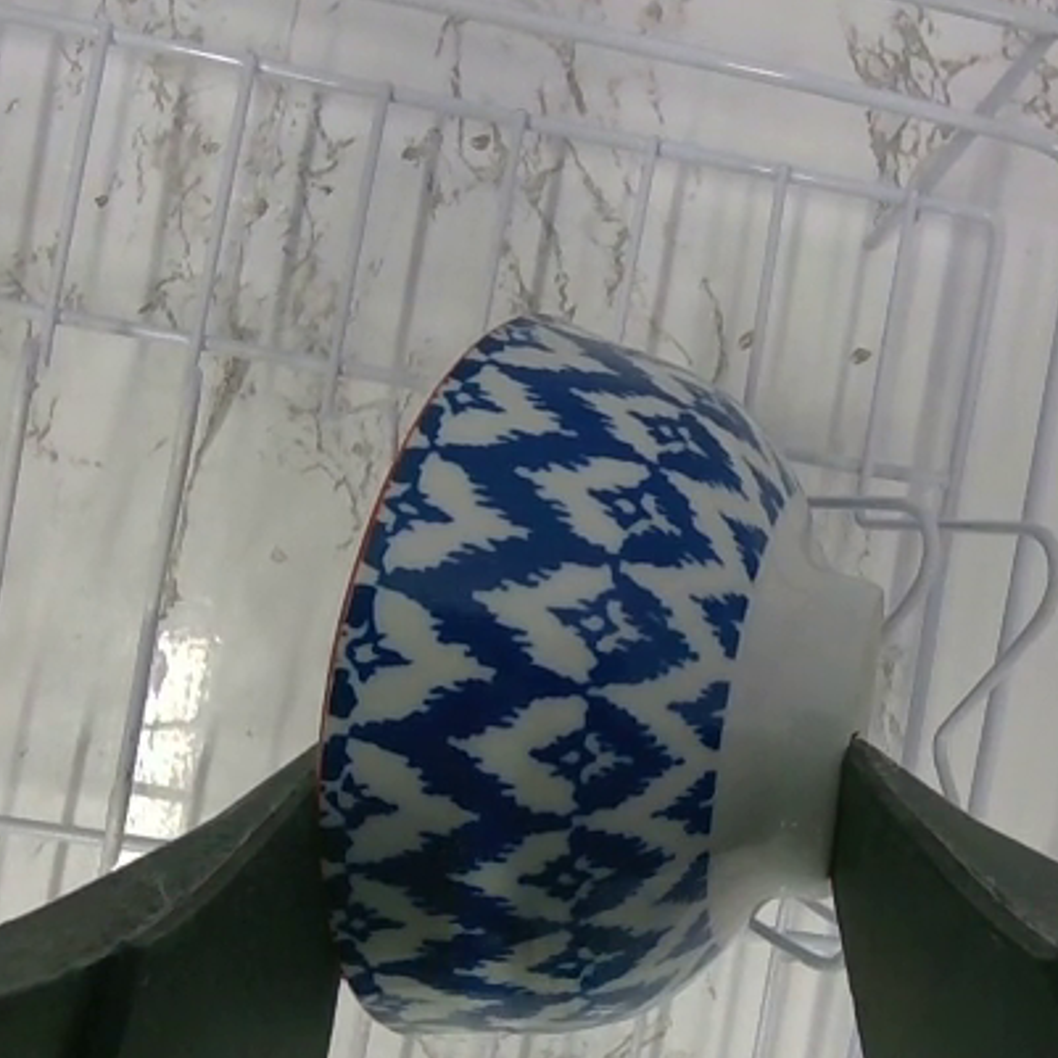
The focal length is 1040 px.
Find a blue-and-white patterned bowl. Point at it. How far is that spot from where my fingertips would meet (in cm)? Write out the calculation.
Where the fingertips would meet: at (594, 766), depth ≈ 14.9 cm
Blue-and-white patterned bowl: at (563, 674), depth ≈ 11.0 cm
Ahead = object depth − fingertip depth = 11.0 − 14.9 = -3.9 cm
Right of the fingertips ≈ -0.3 cm
Down from the fingertips ≈ -1.5 cm
Total distance = √(ahead² + right² + down²) = √((-3.9)² + (-0.3)² + (-1.5)²) = 4.2 cm
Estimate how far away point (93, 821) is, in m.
0.244
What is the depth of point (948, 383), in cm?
25.5
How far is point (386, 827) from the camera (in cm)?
11.3
